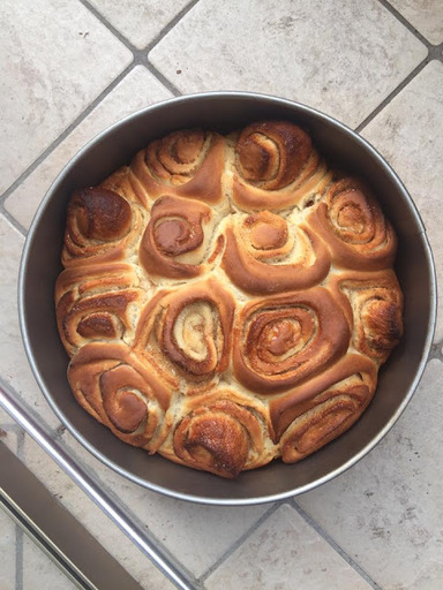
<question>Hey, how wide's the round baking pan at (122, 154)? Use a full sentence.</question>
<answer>The breadth of the round baking pan at (122, 154) is about 26.0 cm.</answer>
